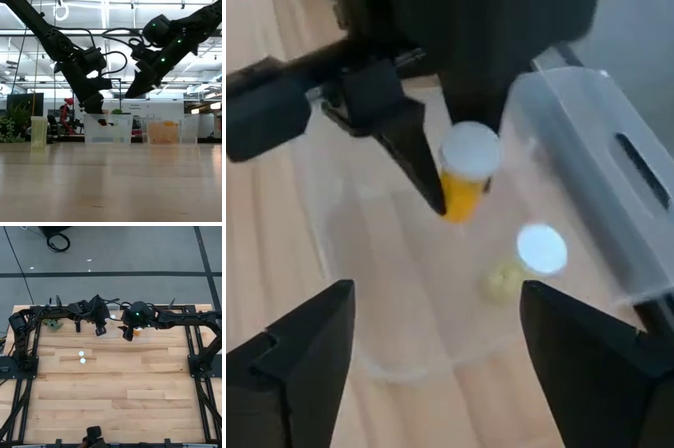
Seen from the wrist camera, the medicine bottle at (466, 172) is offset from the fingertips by 16 mm right.
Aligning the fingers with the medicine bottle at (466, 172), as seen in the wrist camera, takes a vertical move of 16 mm up.
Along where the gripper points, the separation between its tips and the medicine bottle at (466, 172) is 78 mm.
